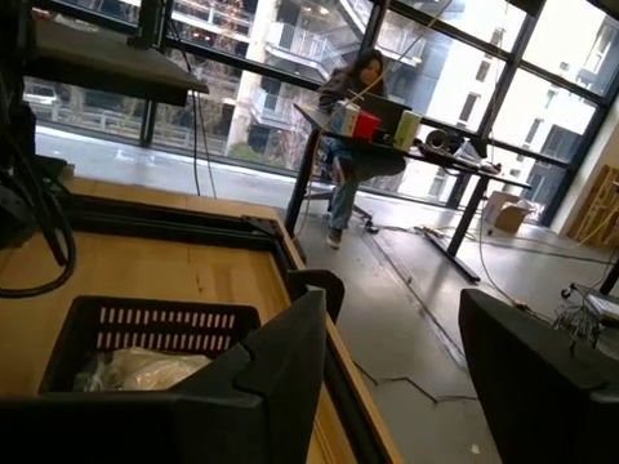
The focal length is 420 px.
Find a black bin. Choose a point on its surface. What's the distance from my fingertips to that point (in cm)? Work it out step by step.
Where the fingertips would meet: at (401, 302), depth ≈ 10.9 cm
Black bin: at (110, 324), depth ≈ 36.4 cm
Forward = object depth - fingertip depth = 36.4 - 10.9 = 25.5 cm
Right of the fingertips ≈ -23.1 cm
Down from the fingertips ≈ 6.3 cm
Straight-line distance = sqrt(forward^2 + right^2 + down^2) = sqrt(25.5^2 + (-23.1)^2 + 6.3^2) = 35.0 cm
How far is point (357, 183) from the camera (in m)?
2.79
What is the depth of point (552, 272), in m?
3.85
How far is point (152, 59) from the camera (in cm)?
106.3
